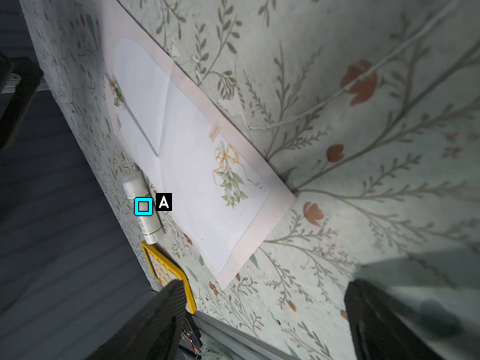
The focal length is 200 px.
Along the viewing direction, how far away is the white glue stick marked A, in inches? 10.9
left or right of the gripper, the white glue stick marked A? left
